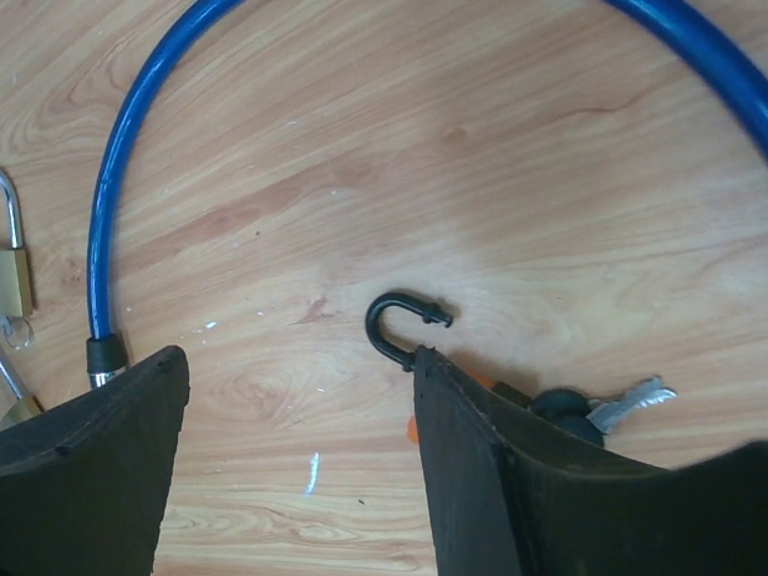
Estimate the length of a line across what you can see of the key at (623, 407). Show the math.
Actual size ≈ 3.0 cm
Opposite edges: (594, 424), (662, 386)
Size in pixels = √((662 - 594)² + (424 - 386)²) = 78 px
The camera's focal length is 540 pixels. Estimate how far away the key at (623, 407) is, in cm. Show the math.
Depth = focal length · actual size / size in pixels = 540 · 3.0 / 78 = 20.8 cm
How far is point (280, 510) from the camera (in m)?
0.33
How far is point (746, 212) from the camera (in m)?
0.18
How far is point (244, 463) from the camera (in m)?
0.34
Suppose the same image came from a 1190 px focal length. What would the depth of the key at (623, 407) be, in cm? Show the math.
Depth = focal length · actual size / size in pixels = 1190 · 3.0 / 78 = 45.8 cm
